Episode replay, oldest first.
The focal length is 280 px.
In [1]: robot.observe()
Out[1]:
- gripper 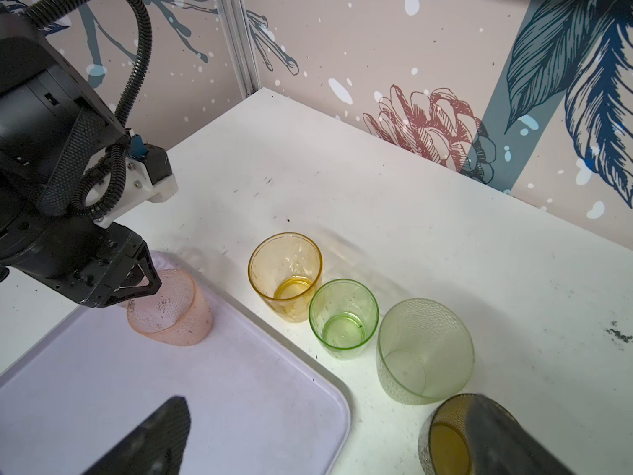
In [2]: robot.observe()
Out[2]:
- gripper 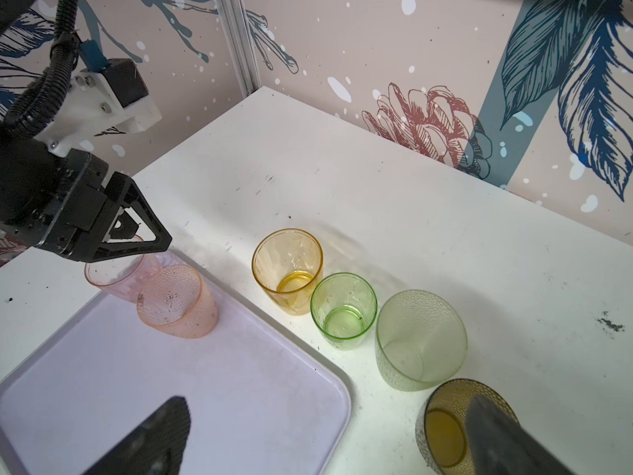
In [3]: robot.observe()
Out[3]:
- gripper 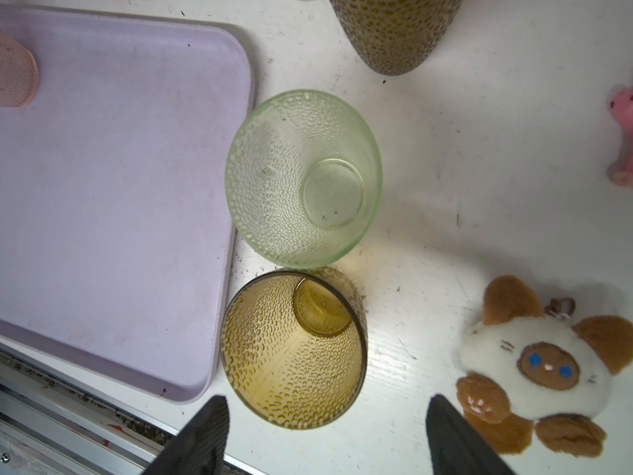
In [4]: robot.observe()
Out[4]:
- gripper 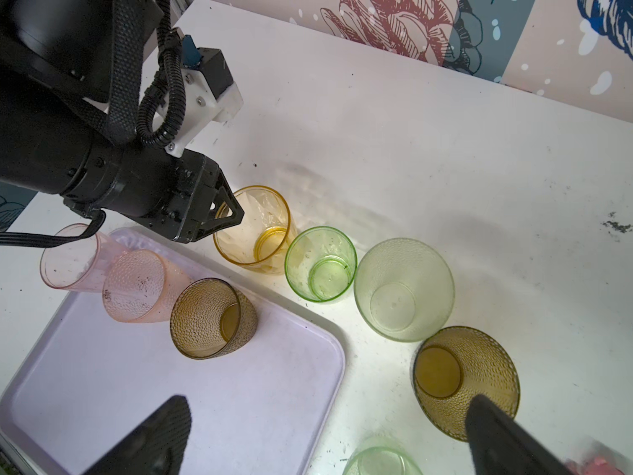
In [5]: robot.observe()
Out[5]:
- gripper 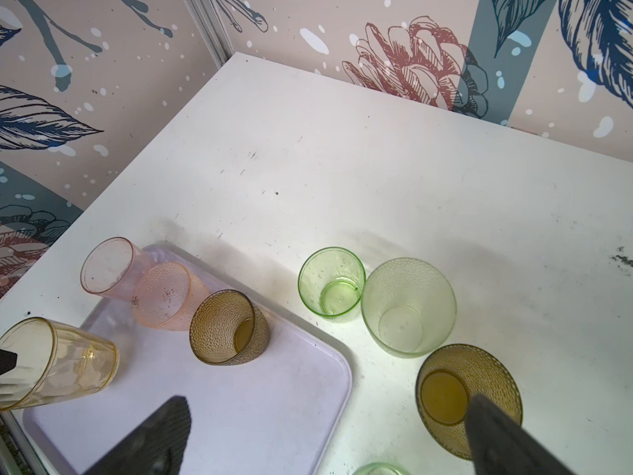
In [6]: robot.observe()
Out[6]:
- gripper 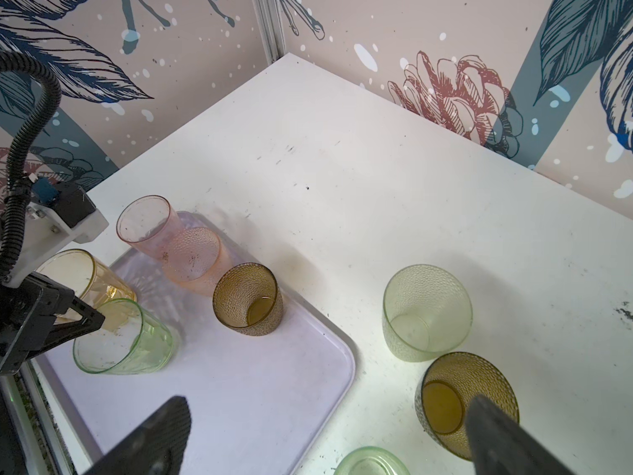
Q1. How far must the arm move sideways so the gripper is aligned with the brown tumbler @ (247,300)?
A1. 4.2 inches to the left

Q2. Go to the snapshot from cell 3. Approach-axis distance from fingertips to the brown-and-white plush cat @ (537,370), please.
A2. 1.8 inches

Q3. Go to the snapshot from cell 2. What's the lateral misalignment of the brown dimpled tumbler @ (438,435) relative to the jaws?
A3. 4.7 inches to the right

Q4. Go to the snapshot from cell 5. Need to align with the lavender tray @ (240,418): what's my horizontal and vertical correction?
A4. 3.9 inches to the left, then 9.0 inches down

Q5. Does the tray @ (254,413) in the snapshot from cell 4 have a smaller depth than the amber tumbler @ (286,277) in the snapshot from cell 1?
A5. Yes

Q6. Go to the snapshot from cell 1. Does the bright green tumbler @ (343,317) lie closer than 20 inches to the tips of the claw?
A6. Yes

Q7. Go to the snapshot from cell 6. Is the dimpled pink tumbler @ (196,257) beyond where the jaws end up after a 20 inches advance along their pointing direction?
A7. No

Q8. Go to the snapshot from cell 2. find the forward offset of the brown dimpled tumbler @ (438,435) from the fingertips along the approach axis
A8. 4.8 inches

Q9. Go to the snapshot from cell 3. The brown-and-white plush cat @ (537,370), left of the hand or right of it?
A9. Right

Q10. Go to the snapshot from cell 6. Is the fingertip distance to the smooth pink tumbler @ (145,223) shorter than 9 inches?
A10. No

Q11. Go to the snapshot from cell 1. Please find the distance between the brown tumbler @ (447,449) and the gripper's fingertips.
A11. 10.7 inches

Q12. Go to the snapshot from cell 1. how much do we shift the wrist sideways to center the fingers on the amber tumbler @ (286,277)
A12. 2.2 inches to the left

